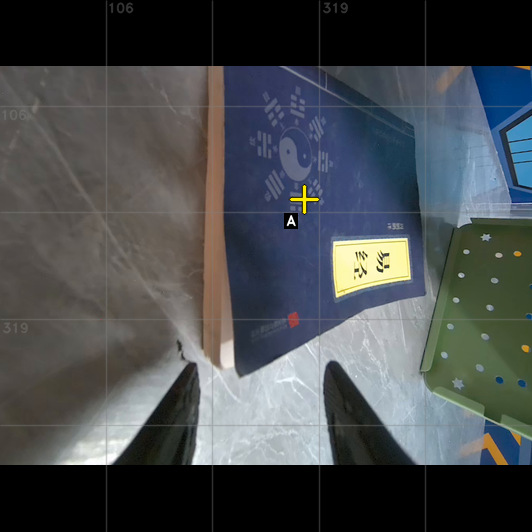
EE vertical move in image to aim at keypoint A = up
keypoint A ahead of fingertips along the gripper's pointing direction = 66 millimeters
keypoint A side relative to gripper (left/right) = right
